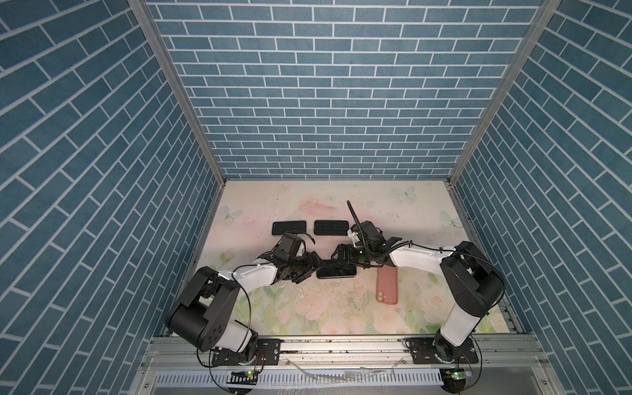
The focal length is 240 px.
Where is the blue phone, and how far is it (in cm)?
(278, 227), 104.1 cm
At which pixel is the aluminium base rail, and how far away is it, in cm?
(167, 365), 73.5 cm
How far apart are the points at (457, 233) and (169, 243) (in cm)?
114.2
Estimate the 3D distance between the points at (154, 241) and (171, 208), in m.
0.137
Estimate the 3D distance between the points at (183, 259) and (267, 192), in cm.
45.2
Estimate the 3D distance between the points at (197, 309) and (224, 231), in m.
0.626
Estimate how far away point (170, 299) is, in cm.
87.1
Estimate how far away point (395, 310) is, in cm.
84.0
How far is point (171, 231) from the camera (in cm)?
87.3
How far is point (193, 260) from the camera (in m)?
1.008
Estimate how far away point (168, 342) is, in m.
0.782
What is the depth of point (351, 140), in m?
1.086
